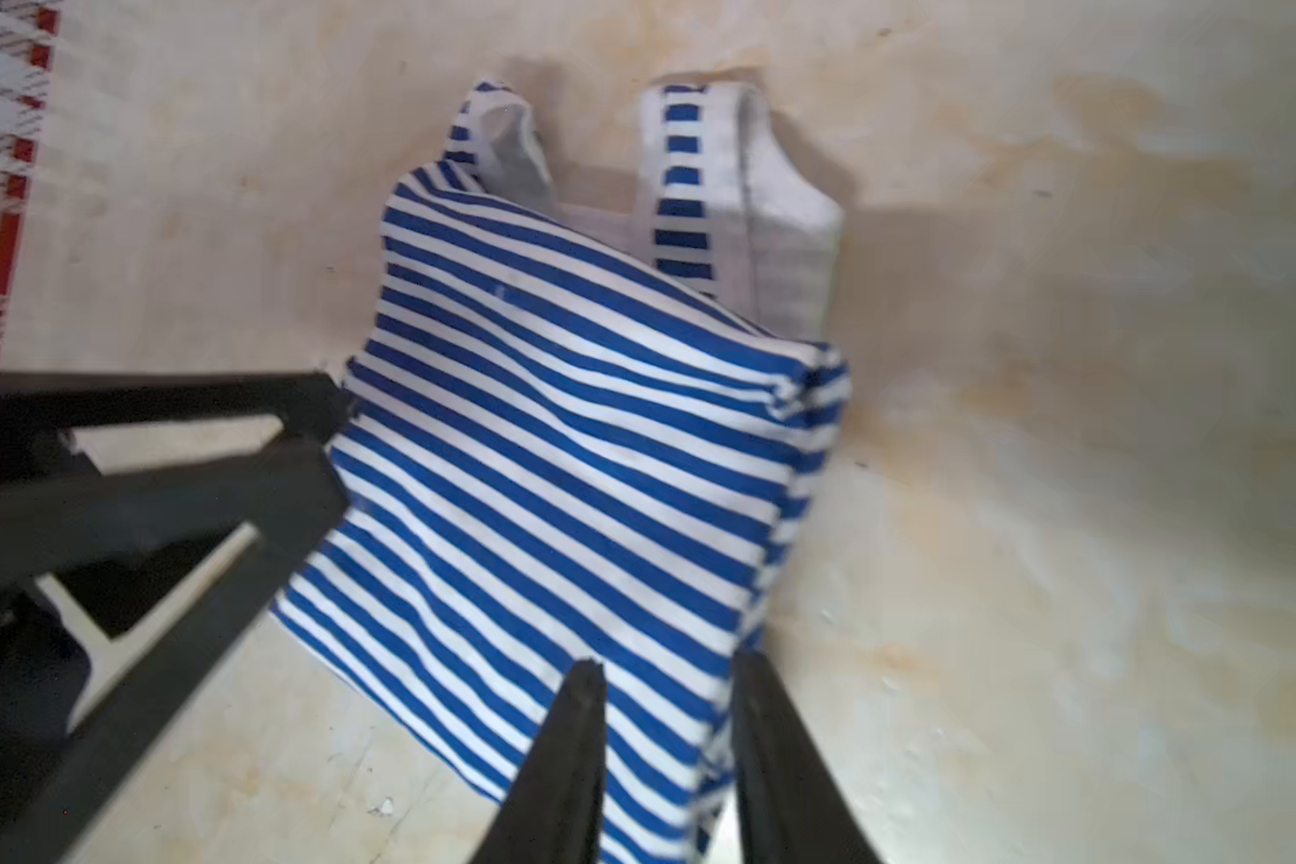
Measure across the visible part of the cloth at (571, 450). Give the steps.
True span ≈ 15.1 cm
Edge pixels: (471, 786), (630, 257)
Span in pixels = √((630 − 471)² + (786 − 257)²) = 552 px
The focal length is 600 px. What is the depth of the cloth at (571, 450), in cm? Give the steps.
Depth = focal length × true span ÷ span in pixels = 600 × 15.1 ÷ 552 = 16.4 cm
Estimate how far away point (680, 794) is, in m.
0.14
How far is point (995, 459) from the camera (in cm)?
15.4
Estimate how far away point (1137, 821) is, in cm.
13.4
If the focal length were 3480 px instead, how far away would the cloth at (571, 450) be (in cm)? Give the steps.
Depth = focal length × true span ÷ span in pixels = 3480 × 15.1 ÷ 552 = 95.2 cm
